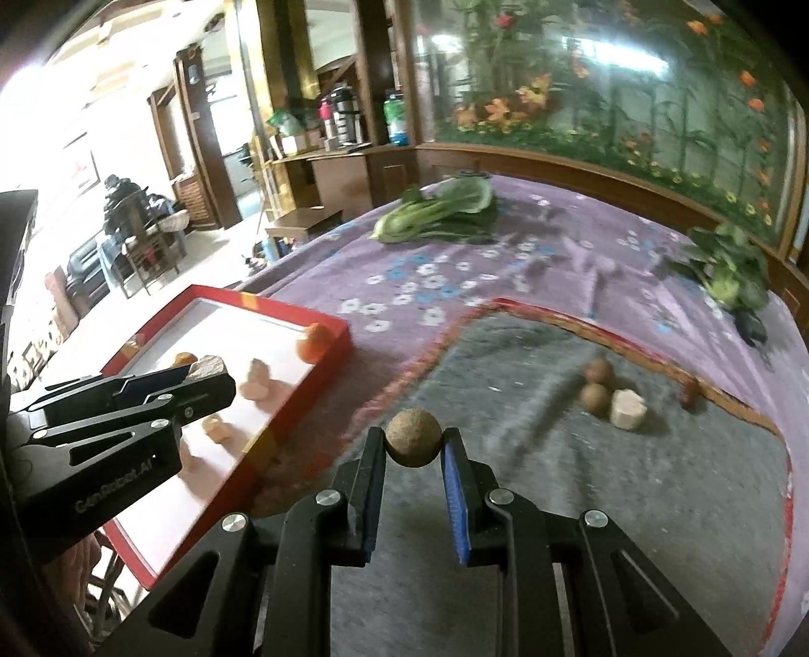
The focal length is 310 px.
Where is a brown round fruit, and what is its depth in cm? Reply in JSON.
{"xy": [413, 437], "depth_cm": 11.1}
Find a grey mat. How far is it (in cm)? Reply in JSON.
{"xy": [658, 496], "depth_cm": 14.6}
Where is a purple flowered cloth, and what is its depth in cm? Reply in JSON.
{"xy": [430, 283], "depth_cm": 33.9}
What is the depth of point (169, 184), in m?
2.955
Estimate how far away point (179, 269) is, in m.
2.432
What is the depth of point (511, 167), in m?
1.091
